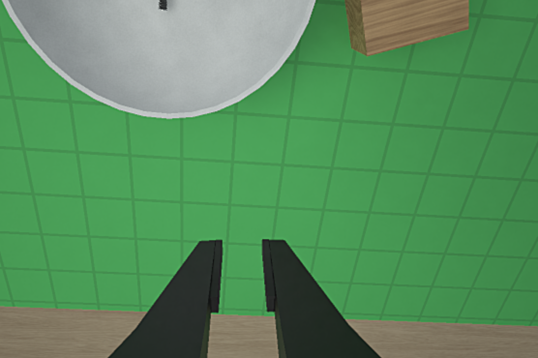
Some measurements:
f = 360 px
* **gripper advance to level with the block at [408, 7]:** 0.119 metres
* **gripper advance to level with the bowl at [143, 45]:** 0.146 metres
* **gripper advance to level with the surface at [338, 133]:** 0.156 metres
